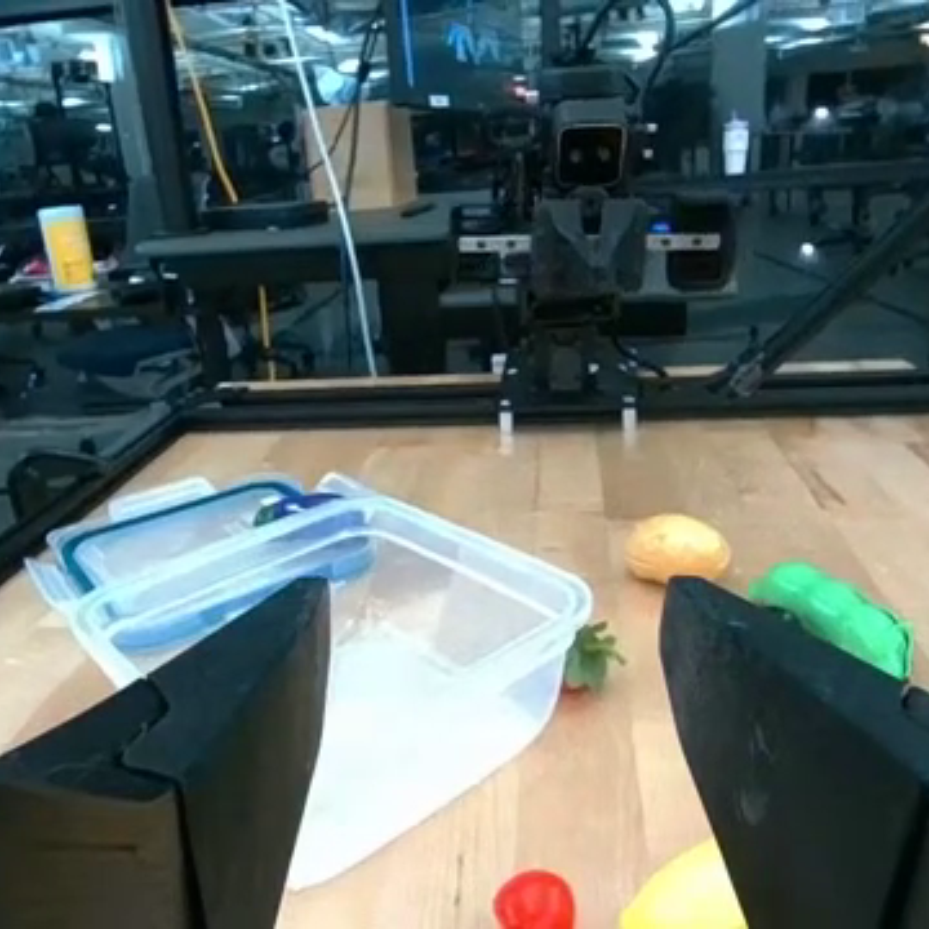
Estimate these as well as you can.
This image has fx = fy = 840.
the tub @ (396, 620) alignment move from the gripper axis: left 27 mm and down 171 mm
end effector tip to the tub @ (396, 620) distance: 343 mm
